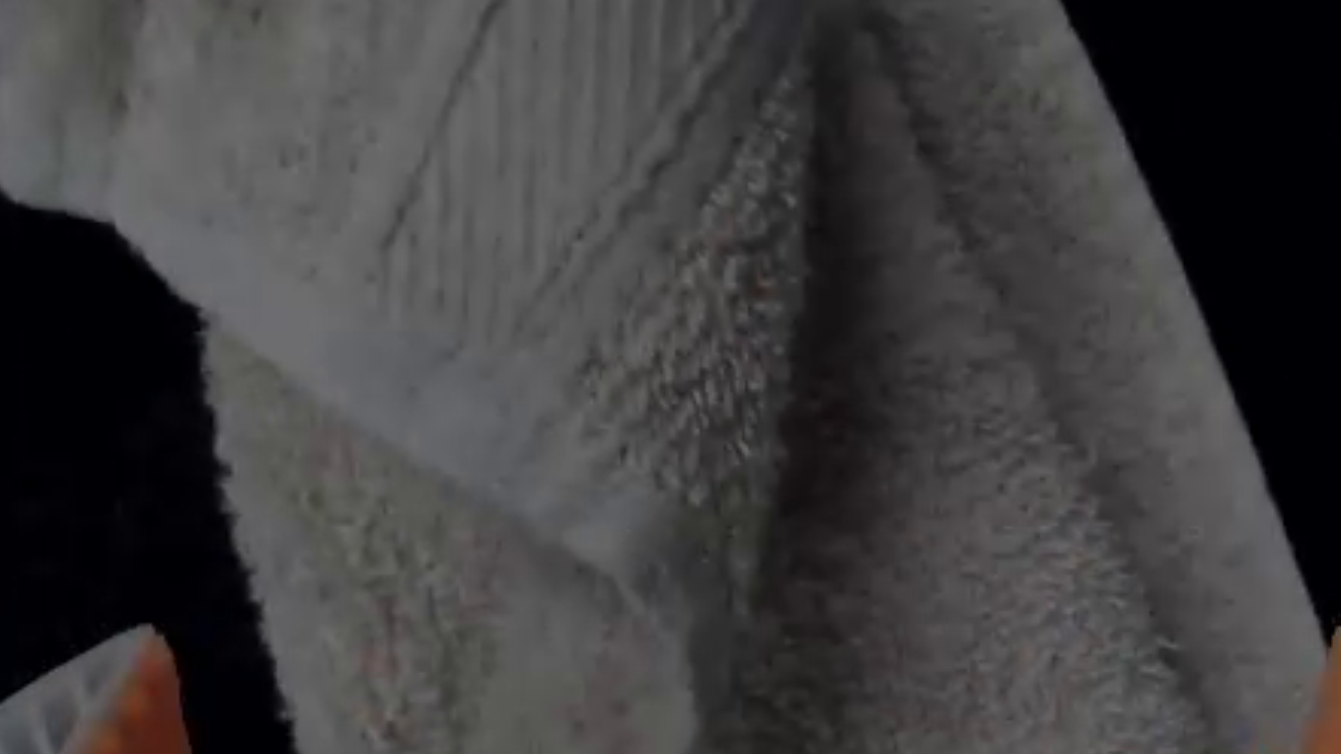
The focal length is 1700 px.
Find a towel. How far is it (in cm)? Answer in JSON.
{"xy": [792, 624], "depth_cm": 15.5}
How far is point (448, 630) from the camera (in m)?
0.158
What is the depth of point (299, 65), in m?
0.144
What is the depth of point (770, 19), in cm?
14.0
